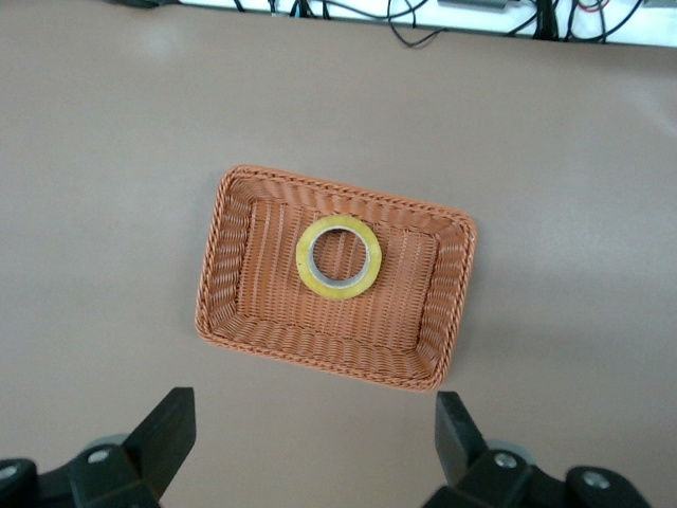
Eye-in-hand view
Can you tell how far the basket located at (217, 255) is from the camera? approximately 21.9 inches
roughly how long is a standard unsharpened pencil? It's about 19 cm long.
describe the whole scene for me A brown woven basket sits on a plain greyish-beige surface with a roll of yellow tape inside it. Two black gripper fingers reach in from the bottom corners. Dark cables run along a bright strip at the top edge.
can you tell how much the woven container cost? No, the photo doesn't show its price.
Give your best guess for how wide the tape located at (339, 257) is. approximately 4.4 inches
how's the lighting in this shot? Even and soft, fairly bright
